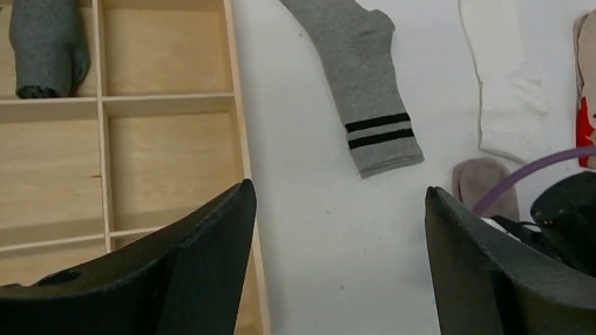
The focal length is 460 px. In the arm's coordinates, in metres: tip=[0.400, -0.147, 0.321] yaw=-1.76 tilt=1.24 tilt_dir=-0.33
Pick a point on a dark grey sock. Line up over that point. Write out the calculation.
Dark grey sock: at (48, 41)
Spot straight below the gripper: (222, 259)
Offset right in the image ≈ -0.159 m
Offset up in the image ≈ 0.159 m
Image right, in the arm's axes = (cos(yaw), sin(yaw)) = (cos(-1.76), sin(-1.76)) = (-0.188, -0.982)
Image up, in the arm's axes = (-sin(yaw), cos(yaw)) = (0.982, -0.188)
Move = offset right * image right + offset up * image up = -0.159 * (-0.188, -0.982) + 0.159 * (0.982, -0.188) = (0.186, 0.126) m
New position = tip + move = (0.400, -0.147) + (0.186, 0.126) = (0.586, -0.021) m
Length of the move = sqrt(0.186^2 + 0.126^2) = 0.225 m
Lined up before moving (within 0.02 m)? 0.225 >= 0.02, so no
